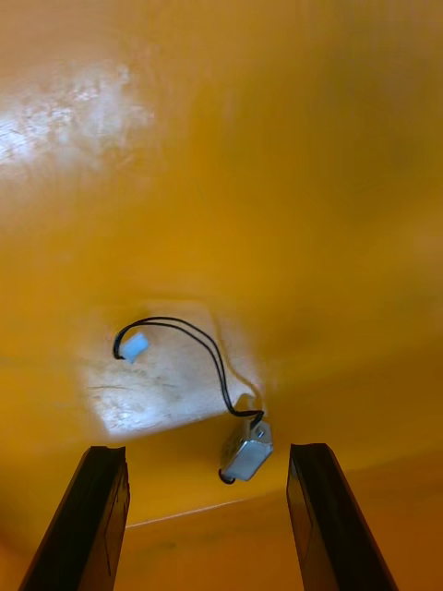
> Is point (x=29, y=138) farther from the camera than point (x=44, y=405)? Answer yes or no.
no
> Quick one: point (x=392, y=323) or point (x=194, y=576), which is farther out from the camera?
point (x=194, y=576)
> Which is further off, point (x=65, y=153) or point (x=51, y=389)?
point (x=51, y=389)
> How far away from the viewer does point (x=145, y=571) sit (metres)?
0.142
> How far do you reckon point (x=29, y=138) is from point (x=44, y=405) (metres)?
0.088
